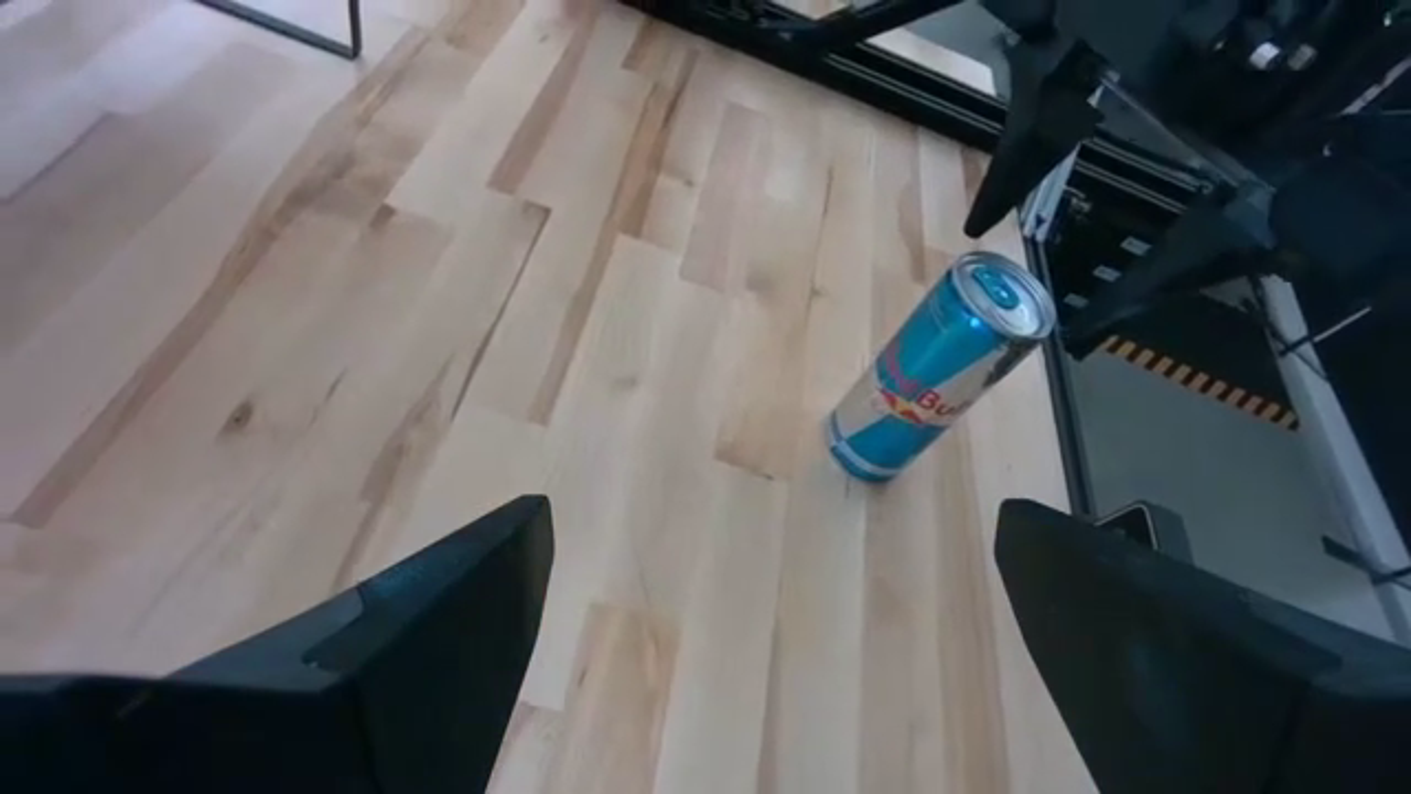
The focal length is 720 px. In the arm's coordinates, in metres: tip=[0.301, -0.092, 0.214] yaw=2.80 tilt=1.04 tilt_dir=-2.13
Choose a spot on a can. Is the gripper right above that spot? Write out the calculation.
Can: at (982, 318)
Going straight down, the gripper lands at: (542, 780)
Offset right in the picture ≈ 0.144 m
Offset up in the picture ≈ 0.168 m
Picture right, in the arm's axes = (cos(yaw), sin(yaw)) = (cos(2.80), sin(2.80)) = (-0.942, 0.335)
Picture up, in the arm's axes = (-sin(yaw), cos(yaw)) = (-0.335, -0.942)
Move = offset right × picture right + offset up × picture up = 0.144 × (-0.942, 0.335) + 0.168 × (-0.335, -0.942) = (-0.192, -0.110) m
New position = tip + move = (0.301, -0.092) + (-0.192, -0.110) = (0.109, -0.202) m
Length of the move = √((-0.192)² + (-0.110)²) = 0.221 m
Lined up (within 0.02 m)? 0.221 ≥ 0.02, so no
